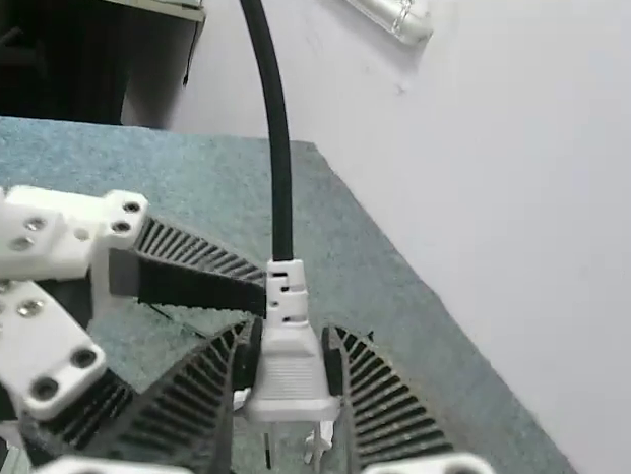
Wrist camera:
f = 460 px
How far is point [300, 408] from where the picture was taken? Answer in a sentence.

It's about 113 mm away.

How far is point [131, 34] from where the picture was taken? Answer in a sentence.

It's about 1188 mm away.

How far is point [222, 437] from where the picture was taken? Answer in a sentence.

It's about 86 mm away.

How far is point [58, 416] from where the picture was taken? Answer in a sentence.

It's about 106 mm away.

How far is point [432, 436] from where the picture was taken? Answer in a sentence.

It's about 81 mm away.

How far is point [293, 398] from where the picture was taken? Answer in a sentence.

It's about 115 mm away.

